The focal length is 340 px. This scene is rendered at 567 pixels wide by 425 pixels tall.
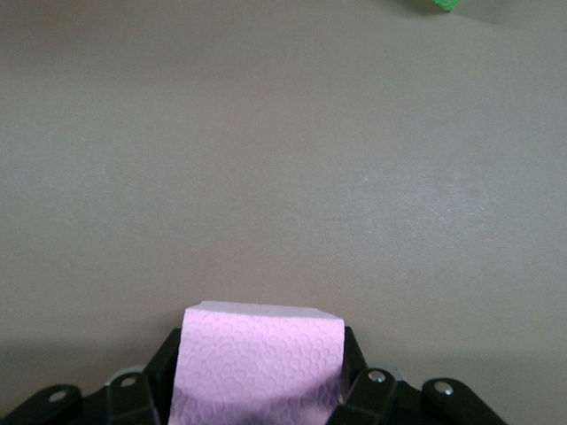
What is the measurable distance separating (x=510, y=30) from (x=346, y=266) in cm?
19.7

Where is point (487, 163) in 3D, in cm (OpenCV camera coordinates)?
(12.5, -3.1, 21.0)

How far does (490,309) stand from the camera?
19.3 cm

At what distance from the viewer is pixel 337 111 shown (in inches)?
8.23

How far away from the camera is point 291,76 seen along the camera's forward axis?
21.1cm

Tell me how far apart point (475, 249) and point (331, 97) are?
12.4cm

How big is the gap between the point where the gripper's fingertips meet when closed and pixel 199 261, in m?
0.054

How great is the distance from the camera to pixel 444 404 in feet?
0.313

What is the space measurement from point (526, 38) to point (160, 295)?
28.5 centimetres

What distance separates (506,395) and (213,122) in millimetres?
224

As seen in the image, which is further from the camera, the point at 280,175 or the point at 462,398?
the point at 280,175

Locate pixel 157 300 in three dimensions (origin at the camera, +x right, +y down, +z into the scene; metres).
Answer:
(-0.068, 0.046, 0.181)

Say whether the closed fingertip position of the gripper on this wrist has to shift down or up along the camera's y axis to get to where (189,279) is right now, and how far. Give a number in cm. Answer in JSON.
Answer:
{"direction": "up", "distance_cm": 2.5}

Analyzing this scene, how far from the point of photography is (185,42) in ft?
0.689

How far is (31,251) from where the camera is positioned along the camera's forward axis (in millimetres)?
181

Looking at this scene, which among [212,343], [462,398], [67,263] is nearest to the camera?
[462,398]

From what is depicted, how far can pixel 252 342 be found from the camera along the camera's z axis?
13.1cm

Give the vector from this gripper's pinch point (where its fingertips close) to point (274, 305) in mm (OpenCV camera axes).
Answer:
(5, -10, 20)

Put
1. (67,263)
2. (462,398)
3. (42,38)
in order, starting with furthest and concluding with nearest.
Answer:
(42,38)
(67,263)
(462,398)

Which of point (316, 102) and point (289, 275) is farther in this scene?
point (316, 102)

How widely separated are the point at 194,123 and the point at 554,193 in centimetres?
22.3

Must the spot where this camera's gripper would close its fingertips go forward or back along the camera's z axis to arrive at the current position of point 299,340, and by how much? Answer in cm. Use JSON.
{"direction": "back", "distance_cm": 3.2}

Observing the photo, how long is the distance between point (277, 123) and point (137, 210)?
94 millimetres

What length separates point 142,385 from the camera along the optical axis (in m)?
0.107

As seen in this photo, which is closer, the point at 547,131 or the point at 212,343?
the point at 212,343

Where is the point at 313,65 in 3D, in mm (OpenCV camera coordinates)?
(17, -92, 213)

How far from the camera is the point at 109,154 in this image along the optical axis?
0.194 meters
